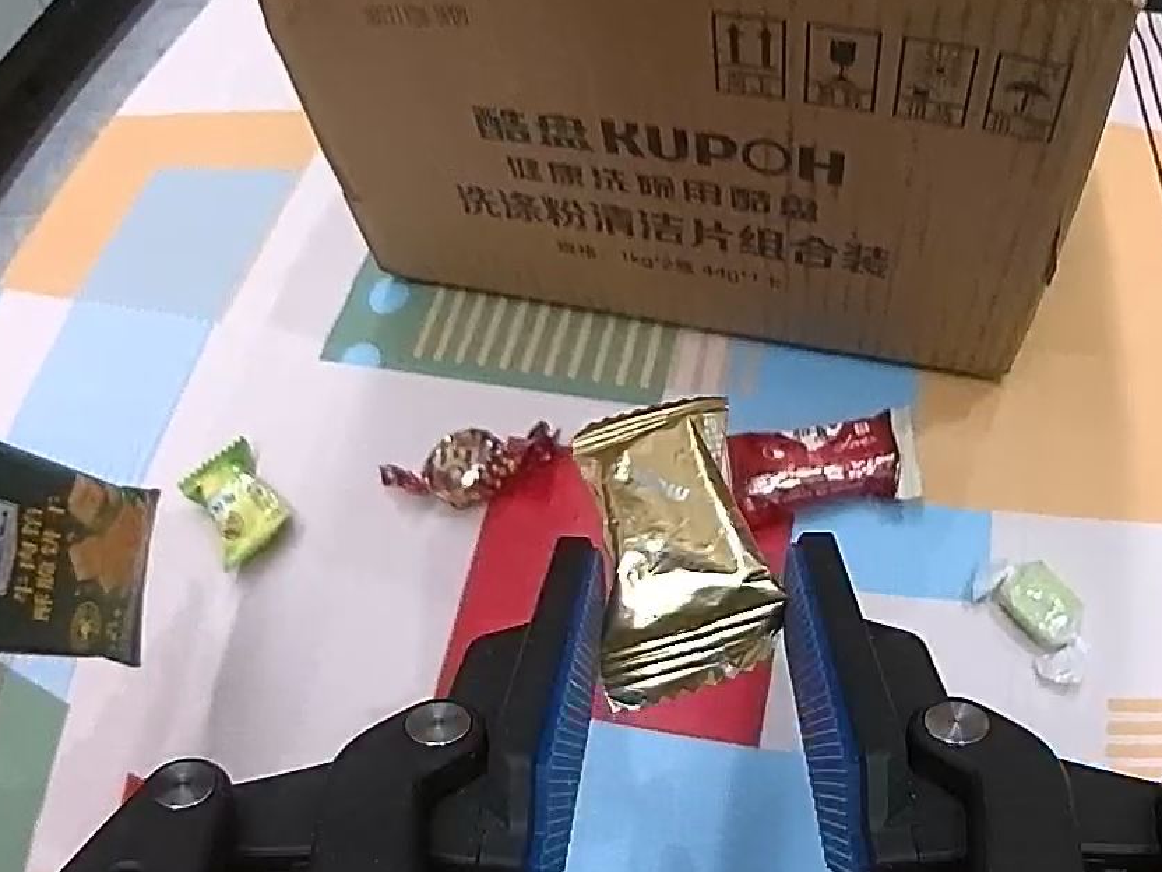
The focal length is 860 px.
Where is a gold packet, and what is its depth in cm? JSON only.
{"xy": [682, 555], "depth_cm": 12.7}
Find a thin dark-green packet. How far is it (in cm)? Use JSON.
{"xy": [46, 569], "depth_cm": 15.6}
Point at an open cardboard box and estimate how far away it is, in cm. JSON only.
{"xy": [710, 150], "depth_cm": 22.0}
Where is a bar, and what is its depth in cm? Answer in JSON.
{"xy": [821, 464], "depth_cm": 24.8}
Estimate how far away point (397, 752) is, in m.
0.069
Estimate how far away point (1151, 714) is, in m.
0.211
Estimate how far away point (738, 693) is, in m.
0.229
